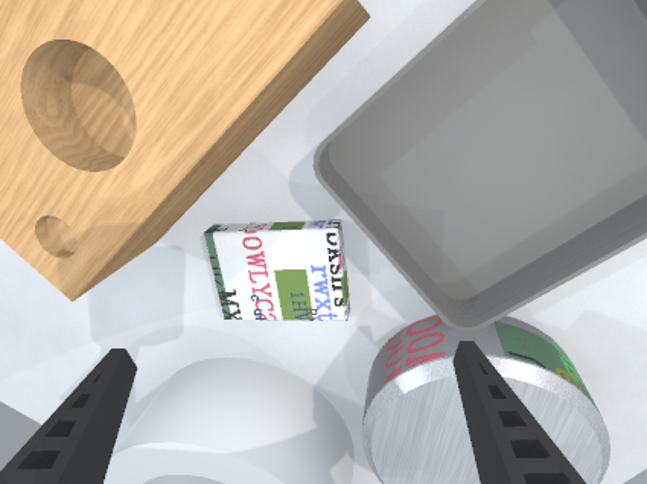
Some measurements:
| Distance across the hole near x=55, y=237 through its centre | 1.4cm |
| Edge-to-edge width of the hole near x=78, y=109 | 3.3cm |
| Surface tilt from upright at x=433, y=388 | 88 deg |
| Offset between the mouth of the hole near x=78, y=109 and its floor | 1.7cm |
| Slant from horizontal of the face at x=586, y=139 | 0 deg |
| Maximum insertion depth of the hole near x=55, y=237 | 0.4cm |
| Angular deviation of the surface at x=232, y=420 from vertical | 0 deg |
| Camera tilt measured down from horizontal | 64 deg |
